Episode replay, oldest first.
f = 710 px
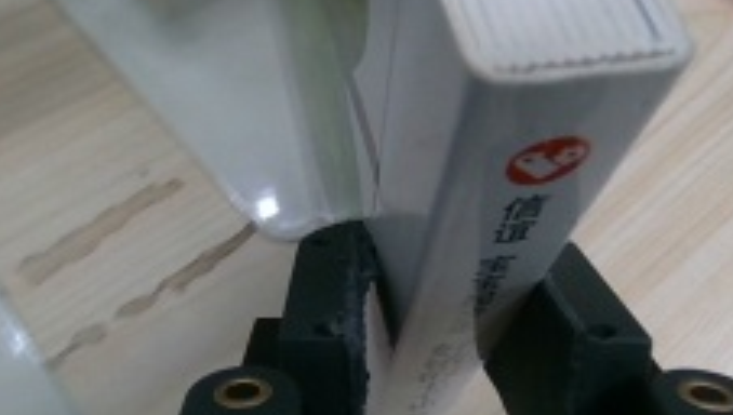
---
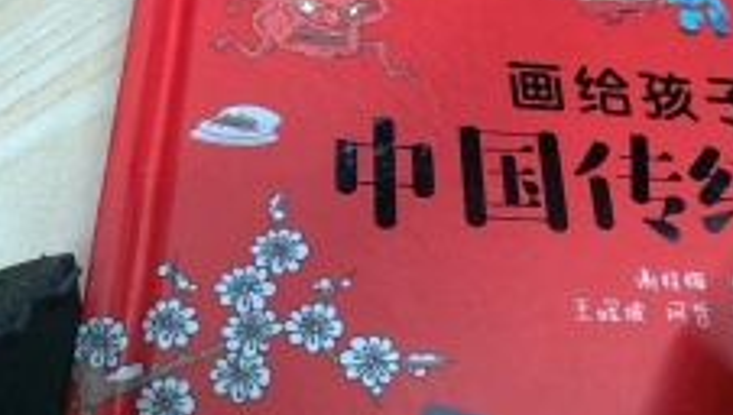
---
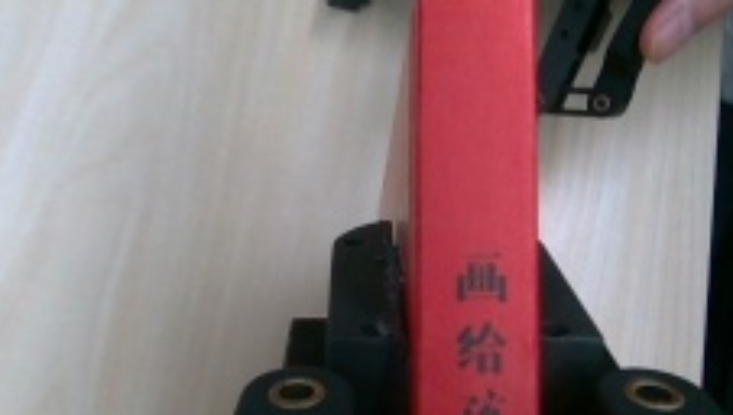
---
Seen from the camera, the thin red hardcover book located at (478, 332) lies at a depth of 0.072 metres.
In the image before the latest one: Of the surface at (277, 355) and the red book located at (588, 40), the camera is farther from the red book located at (588, 40).
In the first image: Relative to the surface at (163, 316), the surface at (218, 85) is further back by 0.032 metres.
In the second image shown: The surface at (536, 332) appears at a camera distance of 0.087 metres.
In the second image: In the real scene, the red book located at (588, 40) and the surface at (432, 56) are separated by 0.025 metres, point to point.
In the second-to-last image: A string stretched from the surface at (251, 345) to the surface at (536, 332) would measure 0.035 metres.
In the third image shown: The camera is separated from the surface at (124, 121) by 0.277 metres.
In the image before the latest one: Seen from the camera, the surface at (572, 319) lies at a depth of 0.088 metres.
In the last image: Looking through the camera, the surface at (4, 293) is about 0.256 metres away.
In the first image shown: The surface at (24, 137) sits 0.191 metres from the camera.
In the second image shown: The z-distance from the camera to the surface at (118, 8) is 0.124 metres.
